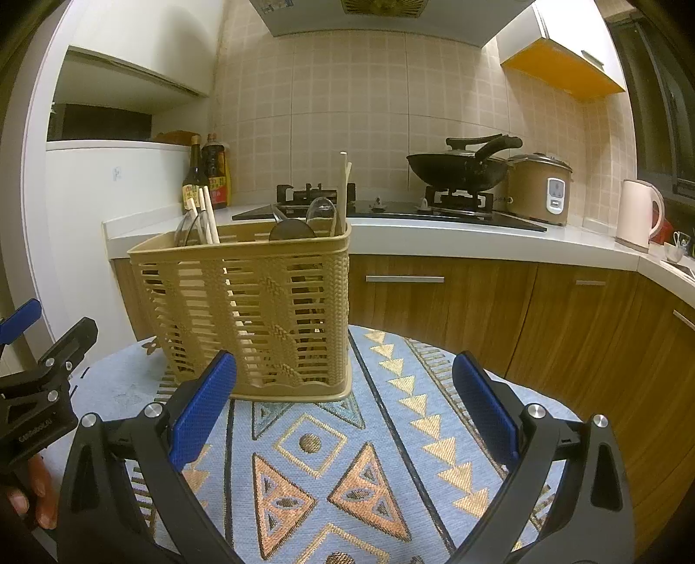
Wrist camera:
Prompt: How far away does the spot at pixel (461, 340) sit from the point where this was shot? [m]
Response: around 0.521 m

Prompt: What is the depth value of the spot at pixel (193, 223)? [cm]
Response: around 21.3 cm

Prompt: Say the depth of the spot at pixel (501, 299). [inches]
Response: around 19.0 in

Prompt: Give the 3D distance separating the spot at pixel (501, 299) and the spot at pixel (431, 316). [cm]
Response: around 15.9 cm

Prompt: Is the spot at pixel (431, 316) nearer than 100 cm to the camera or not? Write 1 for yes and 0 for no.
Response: 1

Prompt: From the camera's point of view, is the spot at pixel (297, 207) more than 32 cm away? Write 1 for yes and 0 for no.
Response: 1

